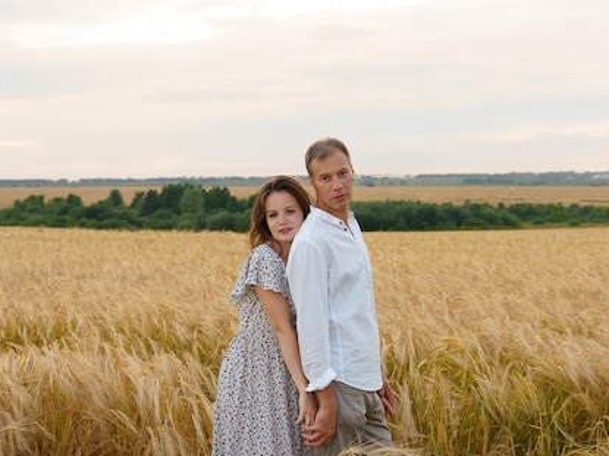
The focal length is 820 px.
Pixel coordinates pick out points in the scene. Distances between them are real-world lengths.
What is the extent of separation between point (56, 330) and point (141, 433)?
3.15 meters

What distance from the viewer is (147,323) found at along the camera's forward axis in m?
6.38

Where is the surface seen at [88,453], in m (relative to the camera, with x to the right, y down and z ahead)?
(-1.02, 1.07, 3.86)

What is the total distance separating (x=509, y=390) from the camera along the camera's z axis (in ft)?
14.7

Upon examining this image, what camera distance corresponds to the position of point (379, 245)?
881 inches

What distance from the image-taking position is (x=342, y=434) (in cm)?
326

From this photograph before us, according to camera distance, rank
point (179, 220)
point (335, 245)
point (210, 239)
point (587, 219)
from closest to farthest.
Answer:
point (335, 245) < point (210, 239) < point (179, 220) < point (587, 219)

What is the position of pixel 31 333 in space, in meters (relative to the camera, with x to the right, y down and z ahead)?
(-2.21, 0.85, 6.57)

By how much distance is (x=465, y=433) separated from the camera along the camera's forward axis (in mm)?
4214

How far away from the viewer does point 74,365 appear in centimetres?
433

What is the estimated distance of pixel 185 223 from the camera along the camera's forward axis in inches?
1864

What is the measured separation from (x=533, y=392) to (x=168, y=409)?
1.92 m

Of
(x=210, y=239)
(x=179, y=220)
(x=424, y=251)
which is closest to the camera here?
(x=424, y=251)

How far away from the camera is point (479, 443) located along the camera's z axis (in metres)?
4.20

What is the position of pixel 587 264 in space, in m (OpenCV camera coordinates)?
(4.72, 0.61, 13.77)

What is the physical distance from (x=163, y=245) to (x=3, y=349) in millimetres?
14556

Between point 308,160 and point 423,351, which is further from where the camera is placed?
point 423,351

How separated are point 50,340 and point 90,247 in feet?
46.1

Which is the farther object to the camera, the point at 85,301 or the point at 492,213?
the point at 492,213

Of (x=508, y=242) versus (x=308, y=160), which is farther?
(x=508, y=242)

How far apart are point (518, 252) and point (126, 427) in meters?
16.2

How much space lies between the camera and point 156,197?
5404cm

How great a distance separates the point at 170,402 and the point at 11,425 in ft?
2.60
